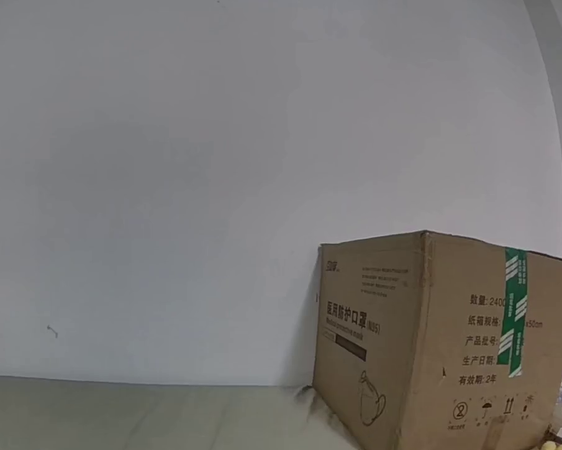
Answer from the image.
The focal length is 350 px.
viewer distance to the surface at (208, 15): 124.4 centimetres
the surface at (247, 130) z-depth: 121.8 centimetres
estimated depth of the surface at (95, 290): 104.2 centimetres
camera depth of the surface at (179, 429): 71.5 centimetres
